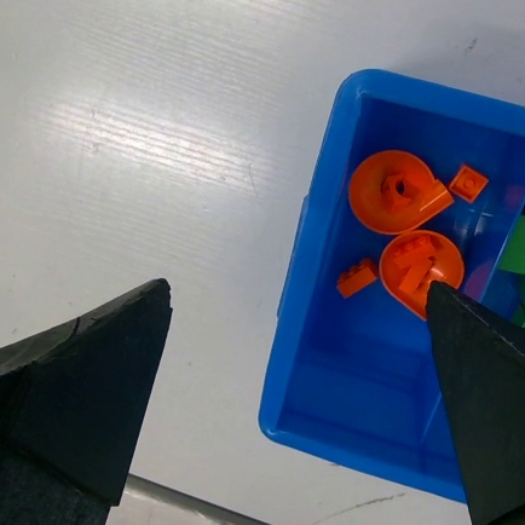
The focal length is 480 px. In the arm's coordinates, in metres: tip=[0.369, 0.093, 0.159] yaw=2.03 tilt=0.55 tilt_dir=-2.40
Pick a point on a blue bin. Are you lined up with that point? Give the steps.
Blue bin: at (350, 391)
Spot straight below the gripper: (326, 226)
Offset right in the image ~ 0.008 m
Offset up in the image ~ -0.121 m
Image right, in the arm's axes = (cos(yaw), sin(yaw)) = (cos(2.03), sin(2.03)) = (-0.443, 0.896)
Image up, in the arm's axes = (-sin(yaw), cos(yaw)) = (-0.896, -0.443)
Move = offset right * image right + offset up * image up = 0.008 * (-0.443, 0.896) + (-0.121) * (-0.896, -0.443) = (0.105, 0.061) m
New position = tip + move = (0.369, 0.093) + (0.105, 0.061) = (0.474, 0.154) m
Length of the move = sqrt(0.105**2 + 0.061**2) = 0.121 m
Lined up (within 0.02 m)? 0.121 >= 0.02, so no
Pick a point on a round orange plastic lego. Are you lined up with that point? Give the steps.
Round orange plastic lego: at (396, 195)
Spot straight below the gripper: (326, 226)
Offset right in the image ~ 0.029 m
Offset up in the image ~ 0.000 m
Image right, in the arm's axes = (cos(yaw), sin(yaw)) = (cos(2.03), sin(2.03)) = (-0.443, 0.896)
Image up, in the arm's axes = (-sin(yaw), cos(yaw)) = (-0.896, -0.443)
Move = offset right * image right + offset up * image up = 0.029 * (-0.443, 0.896) + 0.000 * (-0.896, -0.443) = (-0.013, 0.026) m
New position = tip + move = (0.369, 0.093) + (-0.013, 0.026) = (0.356, 0.119) m
Length of the move = sqrt((-0.013)**2 + 0.026**2) = 0.029 m
Lined up (within 0.02 m)? 0.029 >= 0.02, so no
